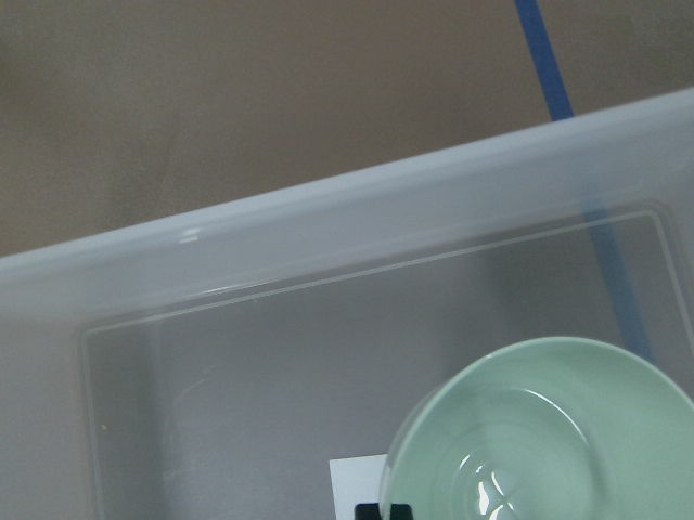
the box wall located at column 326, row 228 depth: 190 millimeters
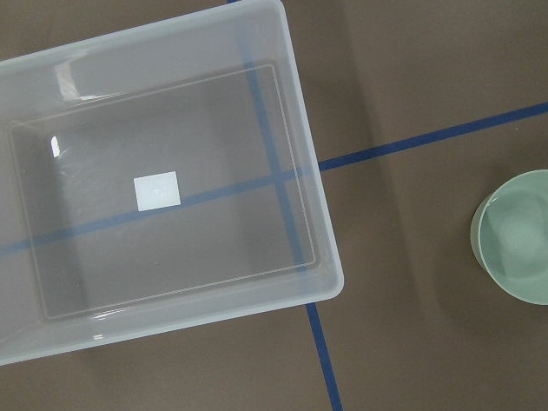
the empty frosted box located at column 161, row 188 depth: 419 millimeters
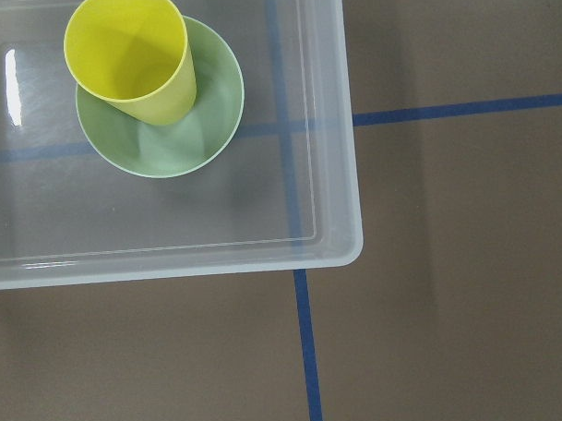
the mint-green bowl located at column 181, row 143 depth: 347 millimeters
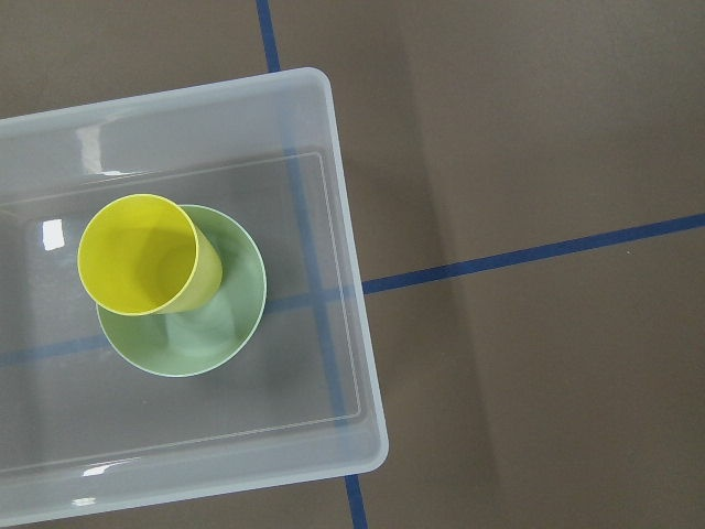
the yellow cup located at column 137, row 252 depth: 374 millimeters
